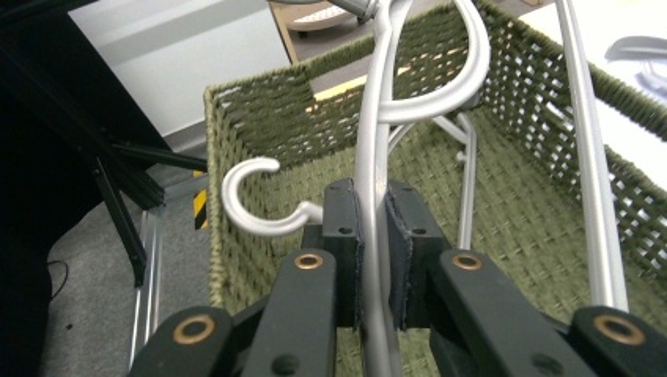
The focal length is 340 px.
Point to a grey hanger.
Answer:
(375, 134)

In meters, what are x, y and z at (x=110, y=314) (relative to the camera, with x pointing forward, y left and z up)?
(1.031, 0.681, -0.386)

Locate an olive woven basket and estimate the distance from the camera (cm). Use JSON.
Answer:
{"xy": [541, 204], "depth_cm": 28.0}

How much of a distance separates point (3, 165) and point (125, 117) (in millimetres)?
333

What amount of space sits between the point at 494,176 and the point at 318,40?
1.733 metres

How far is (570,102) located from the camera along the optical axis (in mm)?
238

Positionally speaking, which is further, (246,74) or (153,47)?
(246,74)

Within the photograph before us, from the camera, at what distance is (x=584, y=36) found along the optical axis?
0.410 meters

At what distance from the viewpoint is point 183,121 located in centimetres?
139.8

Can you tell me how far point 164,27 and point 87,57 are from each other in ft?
0.944

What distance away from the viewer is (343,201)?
9.5cm

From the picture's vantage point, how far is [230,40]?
1263mm

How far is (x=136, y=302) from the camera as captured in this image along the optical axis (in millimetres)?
1038

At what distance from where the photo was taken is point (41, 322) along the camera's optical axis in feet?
3.298

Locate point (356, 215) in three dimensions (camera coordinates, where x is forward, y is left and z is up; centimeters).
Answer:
(9.0, -0.6, -0.7)

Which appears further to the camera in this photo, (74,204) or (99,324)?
(74,204)

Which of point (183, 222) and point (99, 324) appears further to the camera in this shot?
point (183, 222)

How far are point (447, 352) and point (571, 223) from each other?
25.4 centimetres

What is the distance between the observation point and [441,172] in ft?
1.068
